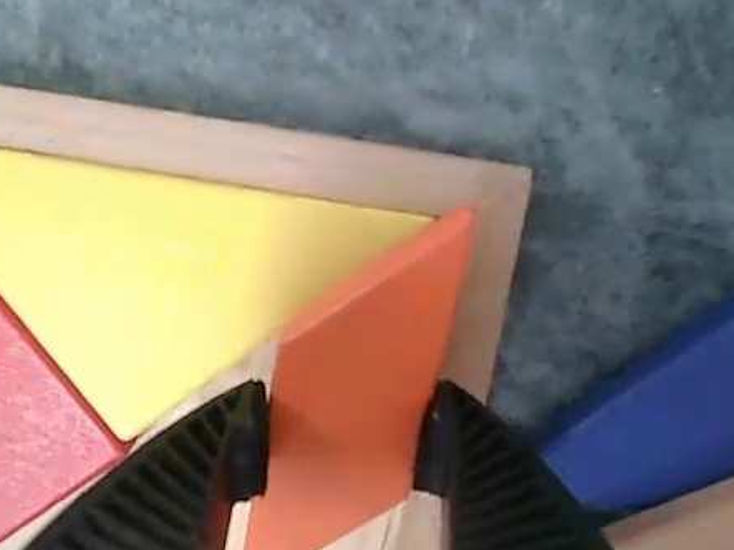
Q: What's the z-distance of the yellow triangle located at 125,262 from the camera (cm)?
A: I'd say 13.2 cm.
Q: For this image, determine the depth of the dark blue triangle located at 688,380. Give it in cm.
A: It's roughly 13.6 cm from the lens.
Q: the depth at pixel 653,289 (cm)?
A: Its depth is about 14.1 cm.
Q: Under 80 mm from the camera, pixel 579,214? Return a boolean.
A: False
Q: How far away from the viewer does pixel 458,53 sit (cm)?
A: Pixel 458,53 sits about 13.3 cm away.
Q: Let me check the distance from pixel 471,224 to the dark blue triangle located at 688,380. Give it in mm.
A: About 48 mm.
